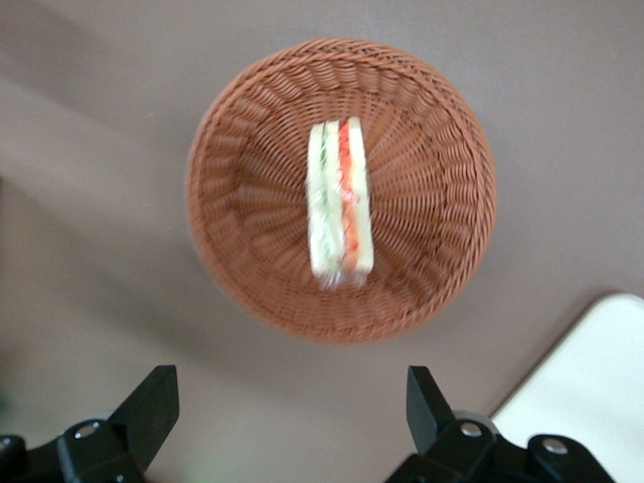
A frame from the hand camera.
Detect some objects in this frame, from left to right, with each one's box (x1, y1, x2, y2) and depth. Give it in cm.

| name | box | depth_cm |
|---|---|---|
| brown wicker basket | [187, 38, 495, 343] | 39.5 |
| wrapped sandwich | [307, 118, 373, 288] | 32.0 |
| white board | [493, 295, 644, 483] | 46.4 |

